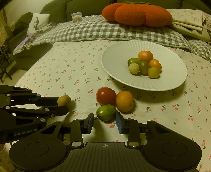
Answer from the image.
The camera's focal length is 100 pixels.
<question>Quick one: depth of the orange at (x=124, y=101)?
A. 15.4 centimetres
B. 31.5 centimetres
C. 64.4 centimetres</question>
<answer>A. 15.4 centimetres</answer>
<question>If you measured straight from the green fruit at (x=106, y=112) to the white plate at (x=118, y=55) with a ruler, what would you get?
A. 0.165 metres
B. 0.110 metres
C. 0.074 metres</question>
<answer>A. 0.165 metres</answer>
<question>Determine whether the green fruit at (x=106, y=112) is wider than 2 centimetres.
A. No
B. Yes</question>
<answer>B. Yes</answer>
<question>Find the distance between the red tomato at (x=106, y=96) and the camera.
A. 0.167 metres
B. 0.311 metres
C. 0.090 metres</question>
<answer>A. 0.167 metres</answer>
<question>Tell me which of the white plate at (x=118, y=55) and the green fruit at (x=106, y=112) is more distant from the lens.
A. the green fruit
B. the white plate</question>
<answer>B. the white plate</answer>
